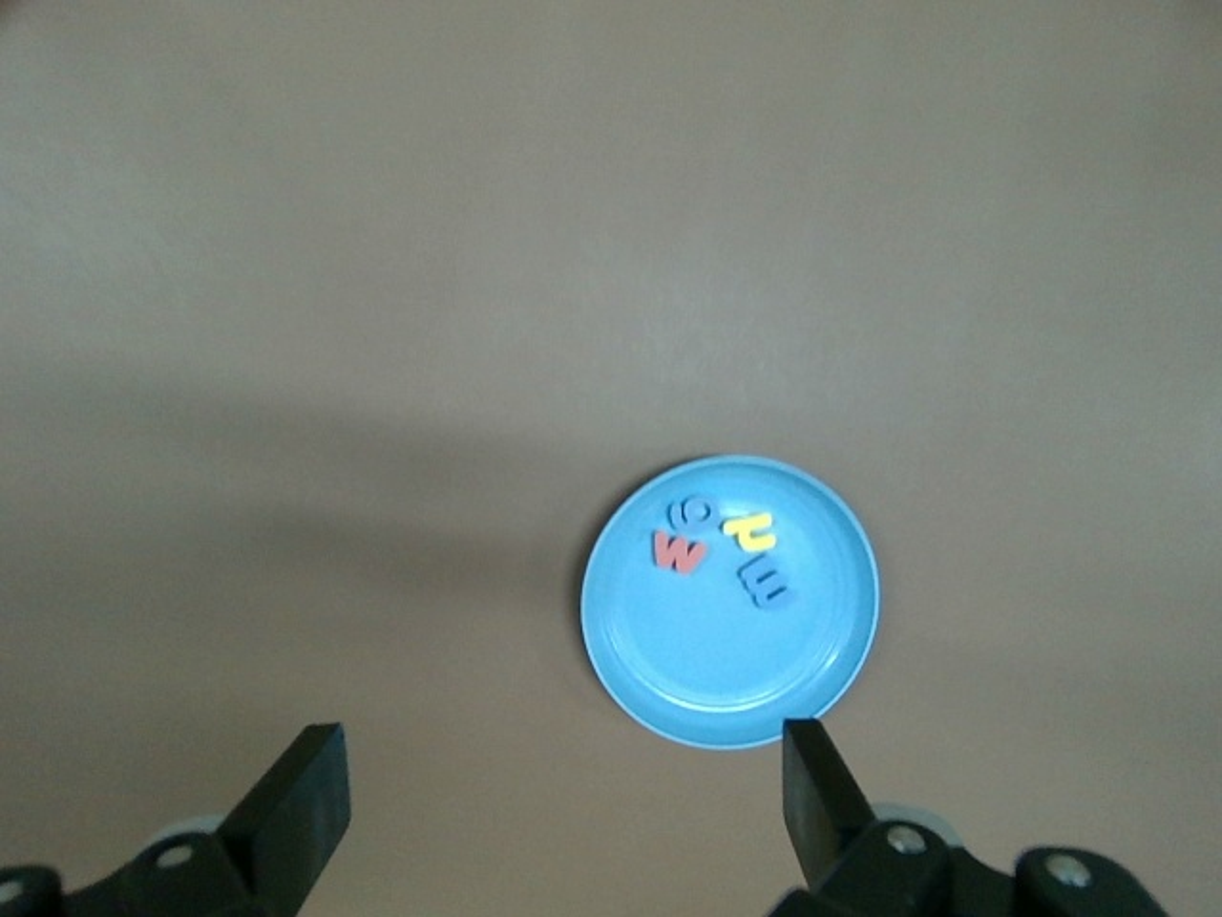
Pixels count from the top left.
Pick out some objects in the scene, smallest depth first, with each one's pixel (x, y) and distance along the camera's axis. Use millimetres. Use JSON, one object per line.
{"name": "blue letter", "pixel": [694, 514], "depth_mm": 489}
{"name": "red letter w", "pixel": [678, 554], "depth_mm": 490}
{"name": "yellow letter", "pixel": [751, 532], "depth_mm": 493}
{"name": "blue letter", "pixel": [762, 579], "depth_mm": 494}
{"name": "blue plate", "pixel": [726, 600], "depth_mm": 498}

